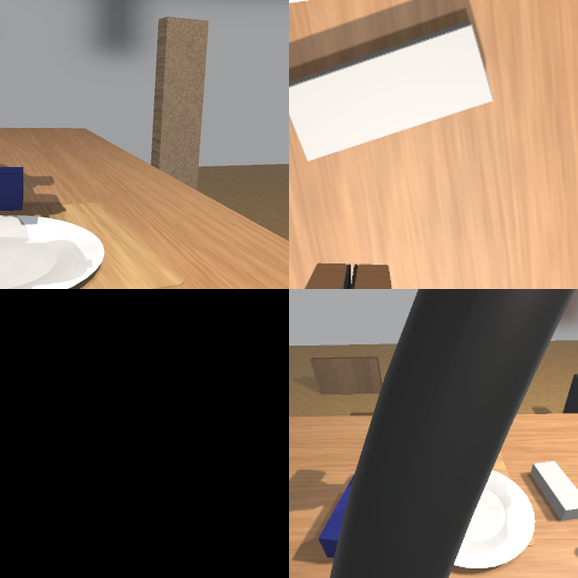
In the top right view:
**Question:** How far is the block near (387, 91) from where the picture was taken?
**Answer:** around 384 mm

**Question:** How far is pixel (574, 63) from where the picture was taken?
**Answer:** around 419 mm

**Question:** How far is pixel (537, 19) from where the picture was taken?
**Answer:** around 409 mm

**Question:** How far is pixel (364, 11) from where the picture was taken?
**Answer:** around 401 mm

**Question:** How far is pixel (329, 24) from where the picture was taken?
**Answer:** around 402 mm

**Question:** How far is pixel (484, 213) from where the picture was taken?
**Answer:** around 442 mm

